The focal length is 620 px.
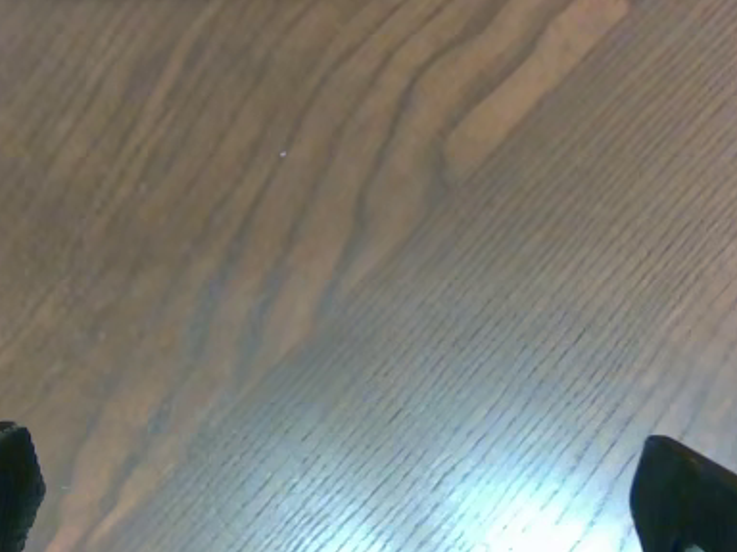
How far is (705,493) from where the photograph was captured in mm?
76

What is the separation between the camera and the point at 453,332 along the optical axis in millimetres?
272

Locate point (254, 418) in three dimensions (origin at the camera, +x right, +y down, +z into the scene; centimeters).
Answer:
(-5.0, 6.2, 27.0)

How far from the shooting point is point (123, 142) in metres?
0.250

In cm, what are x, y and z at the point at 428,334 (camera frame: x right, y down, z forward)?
(2.5, 2.5, 27.1)

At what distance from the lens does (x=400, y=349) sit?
0.271m

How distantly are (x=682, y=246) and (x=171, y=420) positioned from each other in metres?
0.232

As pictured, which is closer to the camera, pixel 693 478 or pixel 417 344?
pixel 693 478

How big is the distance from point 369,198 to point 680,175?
0.132 meters

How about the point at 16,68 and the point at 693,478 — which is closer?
the point at 693,478

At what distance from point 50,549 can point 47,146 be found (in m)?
0.177

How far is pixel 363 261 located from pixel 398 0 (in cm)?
10.8

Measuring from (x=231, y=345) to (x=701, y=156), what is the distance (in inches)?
8.48

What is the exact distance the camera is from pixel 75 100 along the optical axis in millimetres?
246

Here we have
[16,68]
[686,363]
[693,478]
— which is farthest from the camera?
[686,363]

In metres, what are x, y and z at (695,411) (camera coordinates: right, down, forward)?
(0.144, 0.059, 0.285)

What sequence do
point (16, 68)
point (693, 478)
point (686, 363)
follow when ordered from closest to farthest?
point (693, 478) < point (16, 68) < point (686, 363)

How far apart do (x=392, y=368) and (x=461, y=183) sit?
0.278 ft

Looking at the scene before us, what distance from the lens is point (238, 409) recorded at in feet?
0.881

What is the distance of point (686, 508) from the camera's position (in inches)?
3.14

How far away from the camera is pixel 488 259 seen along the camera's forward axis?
0.269 metres

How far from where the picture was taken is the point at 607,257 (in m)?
0.273
